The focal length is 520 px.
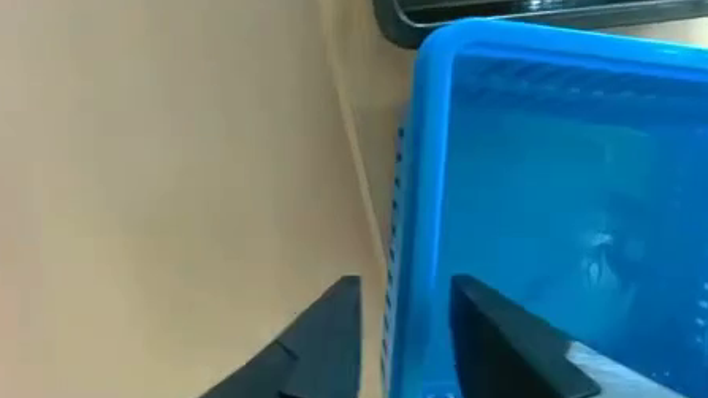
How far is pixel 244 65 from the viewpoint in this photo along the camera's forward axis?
0.639 feet

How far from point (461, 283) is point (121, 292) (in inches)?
5.64

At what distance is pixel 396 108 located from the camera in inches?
8.21

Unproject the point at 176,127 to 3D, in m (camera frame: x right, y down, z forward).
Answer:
(-0.065, -0.026, 0.192)

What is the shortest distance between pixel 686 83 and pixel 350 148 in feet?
0.396

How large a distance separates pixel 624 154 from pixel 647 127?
1.2cm

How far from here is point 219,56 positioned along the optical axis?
0.193 m

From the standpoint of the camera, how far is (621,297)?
0.626 feet

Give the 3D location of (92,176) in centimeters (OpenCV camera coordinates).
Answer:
(-9.3, -0.8, 18.8)

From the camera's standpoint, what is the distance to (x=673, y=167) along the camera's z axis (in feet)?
0.614

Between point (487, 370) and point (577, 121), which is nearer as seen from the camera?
point (487, 370)

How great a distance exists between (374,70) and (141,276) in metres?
0.118

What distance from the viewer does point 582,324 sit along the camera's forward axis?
0.622 feet

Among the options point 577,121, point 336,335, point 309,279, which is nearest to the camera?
point 336,335

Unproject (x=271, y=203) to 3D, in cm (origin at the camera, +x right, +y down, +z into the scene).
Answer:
(-3.2, 0.2, 20.2)

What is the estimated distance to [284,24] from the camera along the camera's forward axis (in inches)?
7.73

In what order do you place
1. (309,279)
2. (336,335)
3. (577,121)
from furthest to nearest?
(309,279) → (577,121) → (336,335)

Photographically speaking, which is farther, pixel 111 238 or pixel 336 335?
pixel 111 238

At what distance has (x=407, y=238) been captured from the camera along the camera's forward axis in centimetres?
9.5

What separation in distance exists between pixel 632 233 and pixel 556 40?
122 millimetres

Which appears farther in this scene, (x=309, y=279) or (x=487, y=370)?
(x=309, y=279)

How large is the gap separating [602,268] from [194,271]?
0.506 feet

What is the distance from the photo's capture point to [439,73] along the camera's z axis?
0.091m
